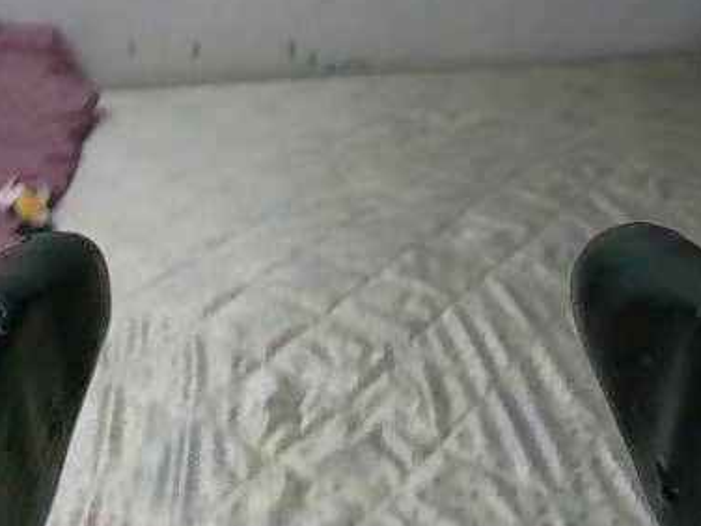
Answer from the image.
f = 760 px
**Question:** whats closer to the camera the spot at pixel (513, 267) or the spot at pixel (439, 506)
**Answer:** spot at pixel (439, 506)

**Question:** depth check: the spot at pixel (452, 157) vs the spot at pixel (536, 362), which is farther
**Answer:** spot at pixel (452, 157)

**Question:** which is nearer, the spot at pixel (360, 295) or the spot at pixel (556, 204)
**Answer:** spot at pixel (360, 295)

**Question:** Quick sanity check: the spot at pixel (342, 437) more than 30 cm out from the camera?
**Answer:** Yes.

